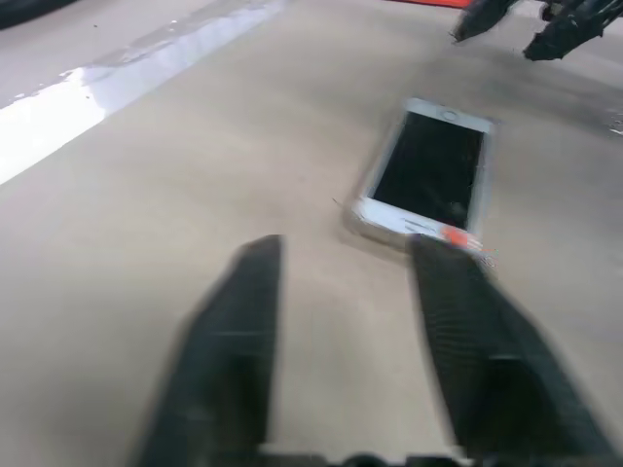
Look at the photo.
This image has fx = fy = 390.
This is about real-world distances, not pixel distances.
What's the as-the-crow-flies distance from the point at (329, 402) to the point at (416, 264)? -> 4.7 centimetres.
depth of the point at (432, 89) -> 26.1 centimetres.
Say which is more distant from the camera: the point at (474, 240) or the point at (329, 402). -> The point at (474, 240).
State how much farther from the camera the point at (571, 119) is than the point at (164, 113). -> 4.0 centimetres.
How far back from the lens is the point at (416, 264)? -> 9.7 centimetres.
How far back from the lens is the point at (240, 32)? -> 28.7 centimetres.
need distance the point at (474, 240) to the point at (240, 32) -> 23.1 centimetres.
